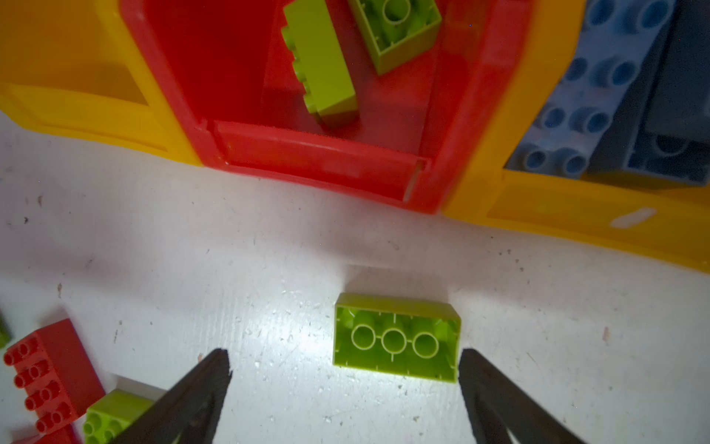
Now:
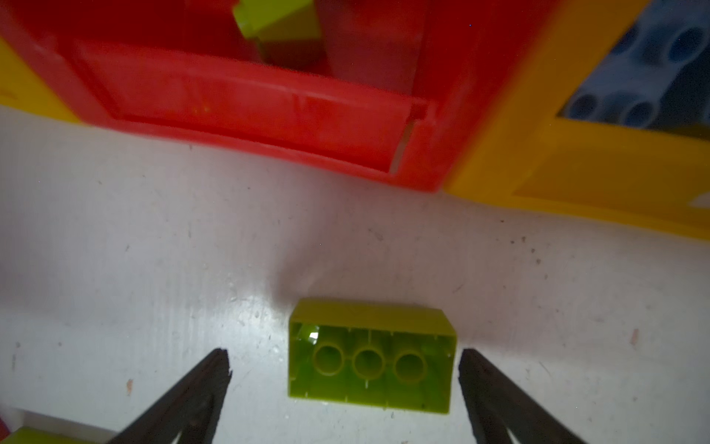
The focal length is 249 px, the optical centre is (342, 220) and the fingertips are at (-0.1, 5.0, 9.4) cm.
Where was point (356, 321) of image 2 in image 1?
[385, 307]
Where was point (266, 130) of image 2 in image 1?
[319, 173]
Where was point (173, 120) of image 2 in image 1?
[261, 165]
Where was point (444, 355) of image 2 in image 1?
[452, 335]
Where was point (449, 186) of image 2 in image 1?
[444, 210]
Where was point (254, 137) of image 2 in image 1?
[311, 176]
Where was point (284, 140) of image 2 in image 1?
[332, 179]
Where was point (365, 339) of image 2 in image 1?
[391, 321]
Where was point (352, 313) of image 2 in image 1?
[381, 302]
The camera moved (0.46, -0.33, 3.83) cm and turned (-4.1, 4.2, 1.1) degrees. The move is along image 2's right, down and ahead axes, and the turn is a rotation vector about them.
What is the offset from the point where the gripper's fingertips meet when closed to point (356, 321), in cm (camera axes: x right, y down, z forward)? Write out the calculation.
In image 1: (385, 307)
Lens distortion: small
Corrected for the turn = (385, 307) rotated by (4.1, -4.2, -1.1) degrees = (367, 286)
Parallax in y = 286 - 321 = -35 px
Pixels from centre = 286 - 220 = 66 px
Depth = (focal length * move down - pixels from centre * move ahead) / parallax = (249 * (-0.33) - 66 * 3.83) / (-35) = (-82.17 - 252.78) / (-35) = -334.95 / (-35) = 9.6 cm
Right of the camera ≈ 0.6 cm
Down from the camera ≈ 3.6 cm
From the fingertips = (right, down, depth) - fingertips = (0.6, 3.6, 9.6) - (-0.1, 5.0, 9.4) = (0.7, -1.4, 0.2) cm
Between the fingers? maybe
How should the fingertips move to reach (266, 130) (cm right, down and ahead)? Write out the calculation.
In image 1: (319, 173)
Lens distortion: small
Corrected for the turn = (319, 173) rotated by (4.1, -4.2, -1.1) degrees = (299, 154)
Parallax in x = 299 - 266 = 33 px
Pixels from centre = 299 - 342 = -43 px
Depth = (focal length * move right - pixels from centre * move ahead) / parallax = (249 * 0.46 - (-43) * 3.83) / 33 = (114.54 - (-164.69)) / 33 = 279.23 / 33 = 8.5 cm
Right of the camera ≈ -2.6 cm
Down from the camera ≈ -2.9 cm
From the fingertips = (right, down, depth) - fingertips = (-2.6, -2.9, 8.5) - (-0.1, 5.0, 9.4) = (-2.5, -7.9, -0.9) cm
Between the fingers? no
